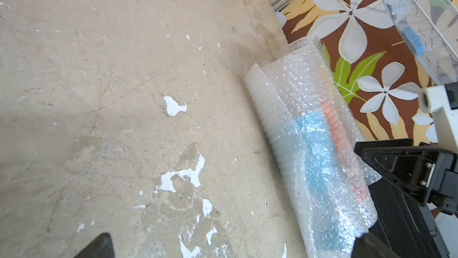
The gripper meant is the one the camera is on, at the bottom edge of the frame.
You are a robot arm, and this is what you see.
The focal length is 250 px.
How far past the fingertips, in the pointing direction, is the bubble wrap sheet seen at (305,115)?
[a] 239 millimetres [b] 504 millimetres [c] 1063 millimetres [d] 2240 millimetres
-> [a]
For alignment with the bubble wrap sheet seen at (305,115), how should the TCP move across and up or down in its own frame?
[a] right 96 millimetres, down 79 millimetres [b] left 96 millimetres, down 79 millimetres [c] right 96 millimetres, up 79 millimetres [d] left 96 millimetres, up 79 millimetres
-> [a]
